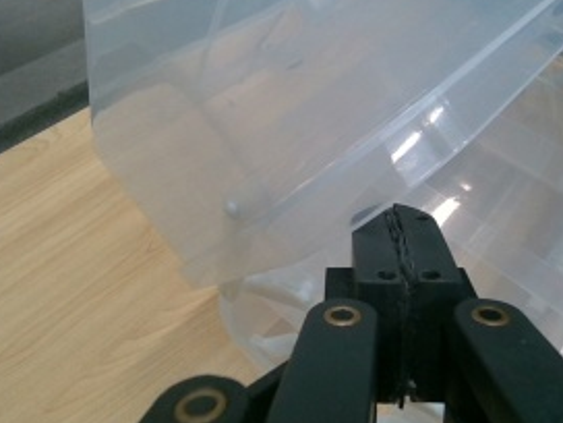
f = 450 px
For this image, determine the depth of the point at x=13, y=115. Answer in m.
1.323

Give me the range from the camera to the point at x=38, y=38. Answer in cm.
152.3

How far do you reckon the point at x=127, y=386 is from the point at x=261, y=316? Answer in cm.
10.1

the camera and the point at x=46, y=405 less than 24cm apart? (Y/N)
N

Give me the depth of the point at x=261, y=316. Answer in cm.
34.2

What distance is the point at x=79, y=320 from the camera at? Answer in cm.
35.1

